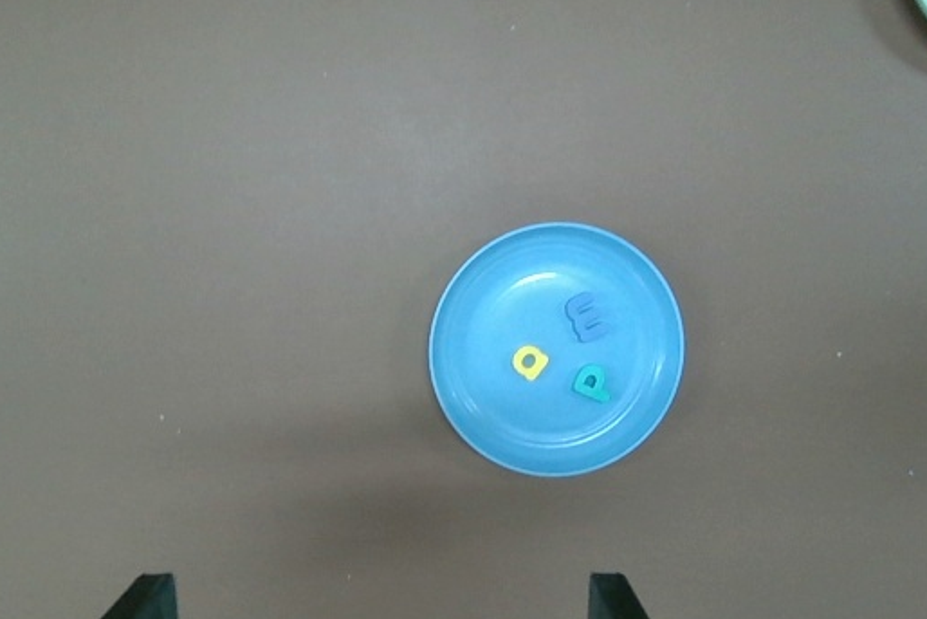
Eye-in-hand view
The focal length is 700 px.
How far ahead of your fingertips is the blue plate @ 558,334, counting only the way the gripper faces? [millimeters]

395 millimeters.

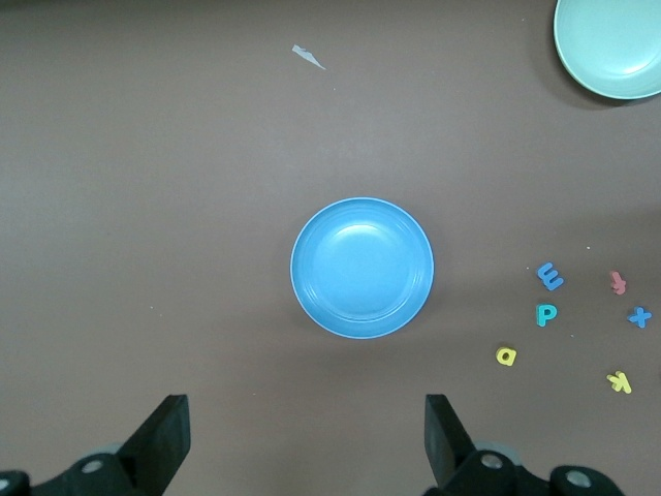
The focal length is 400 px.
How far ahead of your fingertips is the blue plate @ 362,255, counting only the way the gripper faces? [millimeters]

409 millimeters.

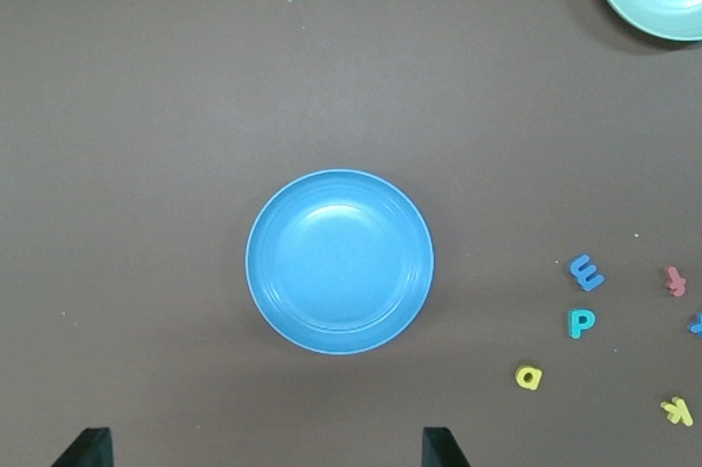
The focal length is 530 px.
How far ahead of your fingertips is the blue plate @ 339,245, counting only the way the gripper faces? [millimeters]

409 millimeters.

